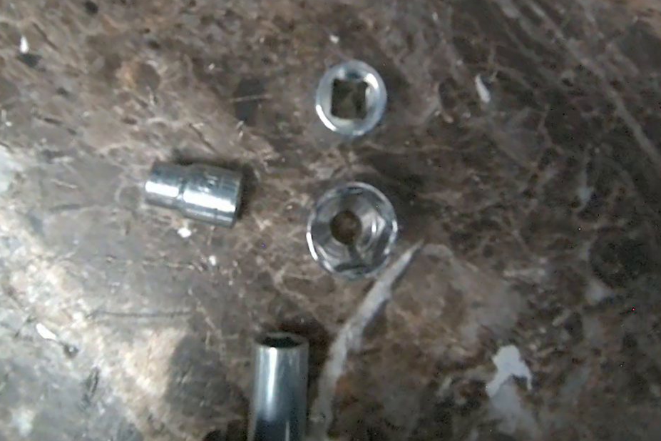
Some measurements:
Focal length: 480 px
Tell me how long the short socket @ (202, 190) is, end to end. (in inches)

The actual length of the short socket @ (202, 190) is close to 0.7in.

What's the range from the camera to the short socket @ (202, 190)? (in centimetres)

In this image, the depth of the short socket @ (202, 190) is roughly 9.4cm.

